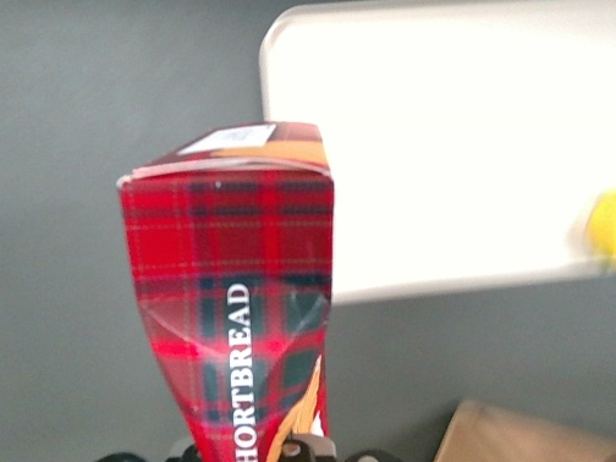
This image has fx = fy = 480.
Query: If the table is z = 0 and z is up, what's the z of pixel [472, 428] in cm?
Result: ~1.8cm.
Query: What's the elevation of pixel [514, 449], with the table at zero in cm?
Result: ~6.1cm.
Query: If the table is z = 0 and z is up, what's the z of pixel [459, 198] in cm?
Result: ~0.0cm.
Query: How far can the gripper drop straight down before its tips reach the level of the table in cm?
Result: ~31.0cm.
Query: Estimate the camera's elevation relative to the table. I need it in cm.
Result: ~45.7cm.
